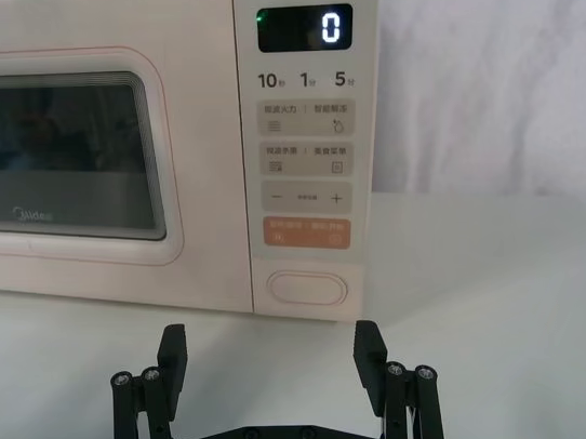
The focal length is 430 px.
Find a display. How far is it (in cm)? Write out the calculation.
Location: (305, 29)
Edge pixels: (257, 30), (352, 26)
Apparent span = √((352 - 257)² + (30 - 26)²) = 95 px
Physical span ≈ 5.2 cm
Distance = focal length · physical span / apparent span = 430 · 5.2 / 95 = 23.5 cm
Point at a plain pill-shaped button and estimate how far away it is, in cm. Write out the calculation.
Location: (304, 287)
Edge pixels: (267, 286), (346, 290)
Apparent span = √((346 - 267)² + (290 - 286)²) = 79 px
Physical span ≈ 5.7 cm
Distance = focal length · physical span / apparent span = 430 · 5.7 / 79 = 31.0 cm
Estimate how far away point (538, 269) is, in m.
0.382
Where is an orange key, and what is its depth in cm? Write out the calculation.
Location: (307, 231)
Edge pixels: (263, 230), (349, 234)
Apparent span = √((349 - 263)² + (234 - 230)²) = 86 px
Physical span ≈ 5.7 cm
Distance = focal length · physical span / apparent span = 430 · 5.7 / 86 = 28.5 cm
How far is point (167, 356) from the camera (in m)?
0.155
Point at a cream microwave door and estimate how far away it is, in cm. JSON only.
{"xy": [47, 240], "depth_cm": 34.2}
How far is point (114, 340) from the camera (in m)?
0.329
